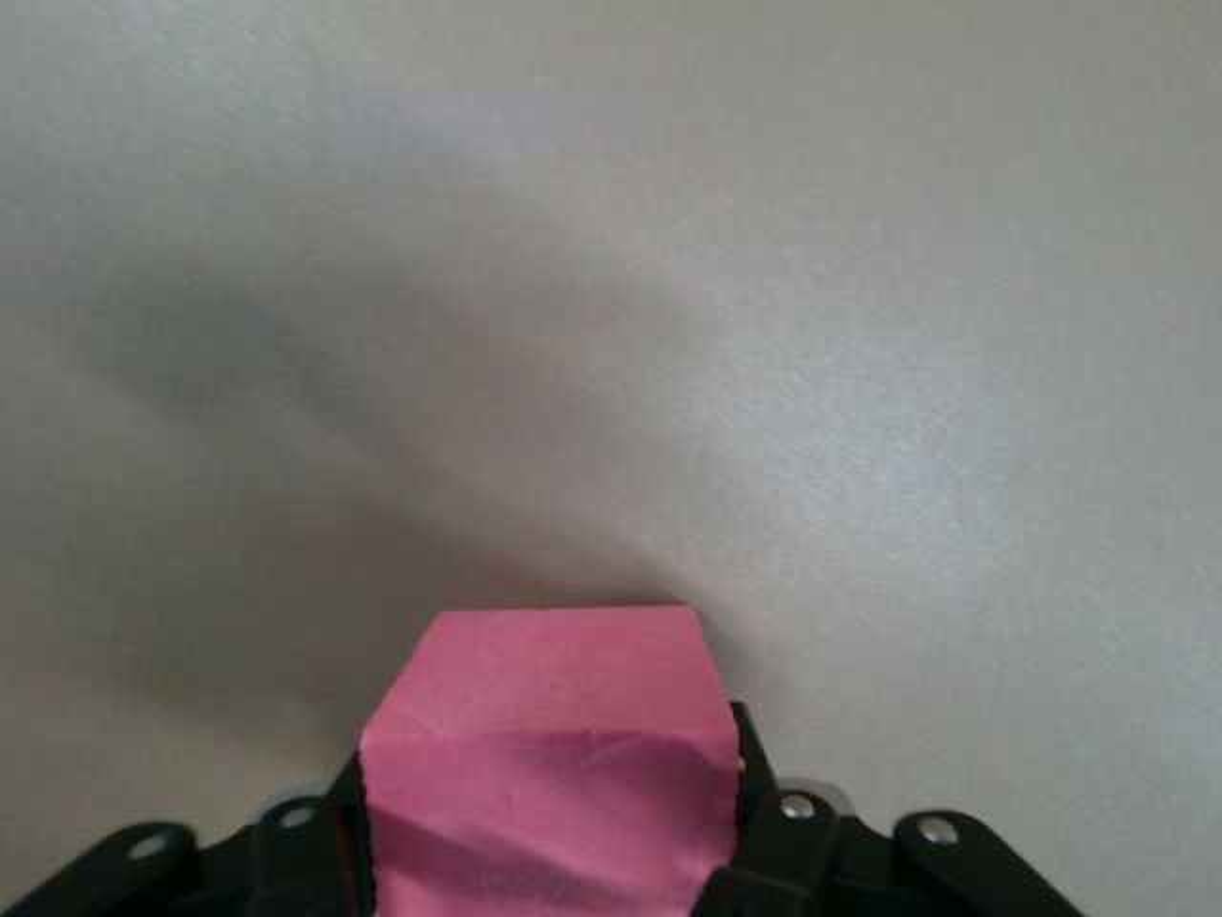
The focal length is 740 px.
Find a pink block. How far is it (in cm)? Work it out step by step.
Pixel: (548, 753)
Edges: (361, 761), (736, 761)
Size in pixels = 736 - 361 = 375 px
Physical size ~ 5.9 cm
Distance from the camera = focal length * physical size / size in pixels = 740 * 5.9 / 375 = 11.6 cm
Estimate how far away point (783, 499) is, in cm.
16.7
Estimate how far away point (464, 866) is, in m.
0.118
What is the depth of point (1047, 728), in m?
0.178
